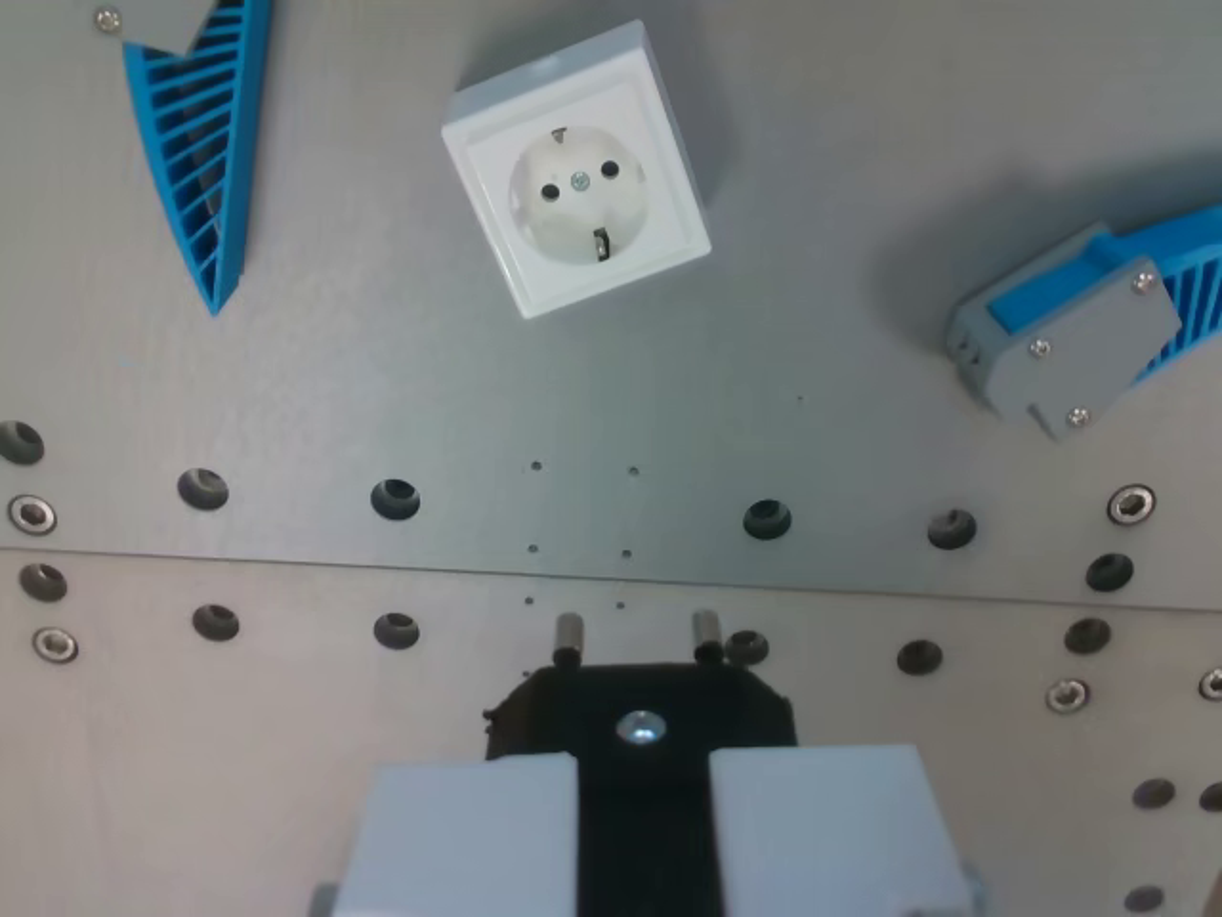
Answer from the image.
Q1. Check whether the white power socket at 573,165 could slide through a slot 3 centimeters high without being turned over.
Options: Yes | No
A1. No

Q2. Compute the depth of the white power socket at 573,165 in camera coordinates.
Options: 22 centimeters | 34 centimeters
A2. 34 centimeters

